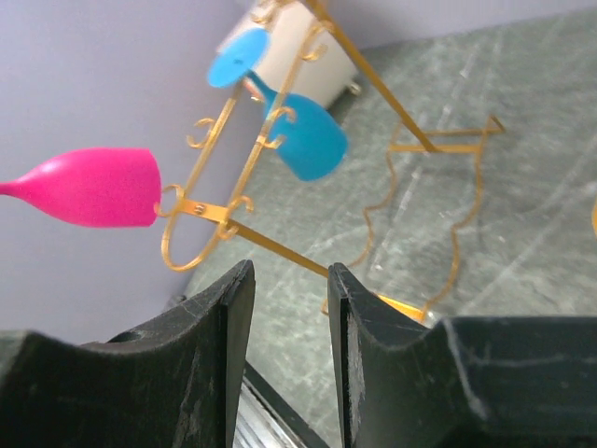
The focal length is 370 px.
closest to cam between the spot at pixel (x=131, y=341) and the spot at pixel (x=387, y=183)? the spot at pixel (x=131, y=341)
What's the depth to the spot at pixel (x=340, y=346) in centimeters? 10.6 cm
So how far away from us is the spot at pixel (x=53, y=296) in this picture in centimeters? 78.9 cm
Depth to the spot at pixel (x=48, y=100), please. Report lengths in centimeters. 70.9 cm
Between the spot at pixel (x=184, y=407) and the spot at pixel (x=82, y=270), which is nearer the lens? the spot at pixel (x=184, y=407)
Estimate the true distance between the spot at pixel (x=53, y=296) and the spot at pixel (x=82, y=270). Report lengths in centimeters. 7.7 cm
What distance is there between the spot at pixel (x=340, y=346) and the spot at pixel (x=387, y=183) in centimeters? 54.2 cm
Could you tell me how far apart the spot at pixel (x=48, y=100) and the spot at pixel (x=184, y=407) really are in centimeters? 84.6 cm
